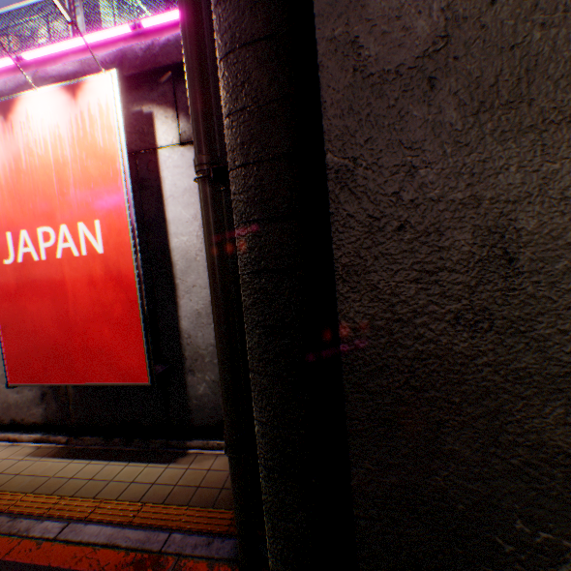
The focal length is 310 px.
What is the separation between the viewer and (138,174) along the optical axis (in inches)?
193

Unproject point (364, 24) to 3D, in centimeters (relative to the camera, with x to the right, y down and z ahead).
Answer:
(42, -140, 166)

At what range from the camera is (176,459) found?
4.85 metres

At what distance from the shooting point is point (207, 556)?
3202 millimetres

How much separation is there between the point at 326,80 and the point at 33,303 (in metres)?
5.30

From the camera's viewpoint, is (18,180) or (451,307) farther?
(18,180)

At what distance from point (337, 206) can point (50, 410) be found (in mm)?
6736

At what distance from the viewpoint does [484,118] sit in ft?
5.27

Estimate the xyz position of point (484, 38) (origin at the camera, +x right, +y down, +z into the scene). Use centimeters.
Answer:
(100, -124, 157)

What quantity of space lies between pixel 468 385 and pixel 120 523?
168 inches

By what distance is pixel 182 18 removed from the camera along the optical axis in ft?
8.35

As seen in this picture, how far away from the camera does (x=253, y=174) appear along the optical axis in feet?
7.41

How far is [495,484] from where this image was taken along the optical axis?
1.79 m

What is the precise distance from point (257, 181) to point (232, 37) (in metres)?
1.03

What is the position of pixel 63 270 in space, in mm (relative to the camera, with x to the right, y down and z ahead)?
(-3322, -225, 4554)

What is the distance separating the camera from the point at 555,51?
153 centimetres

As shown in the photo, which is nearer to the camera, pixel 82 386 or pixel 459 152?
pixel 459 152

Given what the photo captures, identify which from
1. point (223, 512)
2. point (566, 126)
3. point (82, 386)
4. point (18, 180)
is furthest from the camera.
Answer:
point (82, 386)

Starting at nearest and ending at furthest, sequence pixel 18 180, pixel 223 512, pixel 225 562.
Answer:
1. pixel 225 562
2. pixel 223 512
3. pixel 18 180

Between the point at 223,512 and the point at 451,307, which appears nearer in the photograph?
the point at 451,307

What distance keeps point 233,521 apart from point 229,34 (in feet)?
15.6

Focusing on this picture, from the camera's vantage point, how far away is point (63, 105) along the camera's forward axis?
168 inches

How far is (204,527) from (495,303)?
383cm
